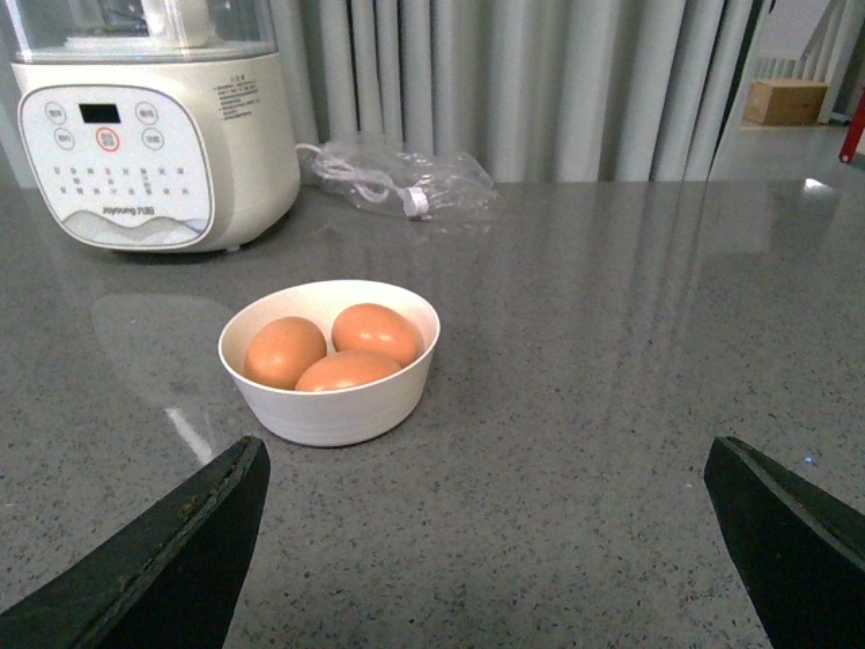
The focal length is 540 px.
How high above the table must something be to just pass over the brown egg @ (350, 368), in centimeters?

The top of the brown egg @ (350, 368) is 4.3 centimeters above the table.

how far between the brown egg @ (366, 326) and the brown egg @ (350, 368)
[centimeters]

The brown egg @ (366, 326) and the brown egg @ (350, 368) are 4.5 centimeters apart.

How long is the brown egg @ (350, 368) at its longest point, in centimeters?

Judging from the image, the brown egg @ (350, 368) is about 4.7 centimeters long.

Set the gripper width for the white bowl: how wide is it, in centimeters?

From the image, the width of the white bowl is estimated at 10.3 centimeters.

